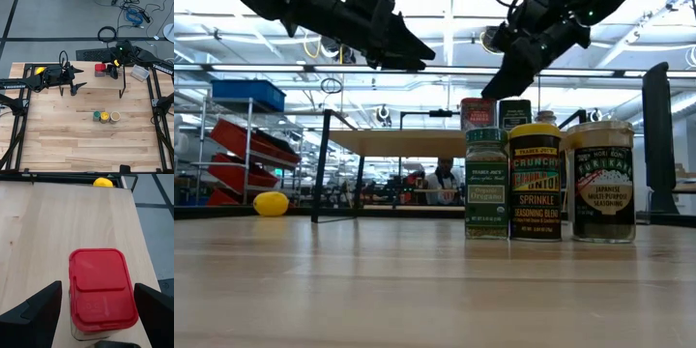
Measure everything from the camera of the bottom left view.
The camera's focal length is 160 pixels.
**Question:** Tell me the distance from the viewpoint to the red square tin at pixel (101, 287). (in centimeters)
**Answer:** Roughly 11.3cm.

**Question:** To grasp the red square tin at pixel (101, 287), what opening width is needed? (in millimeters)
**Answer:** I'd estimate 47mm.

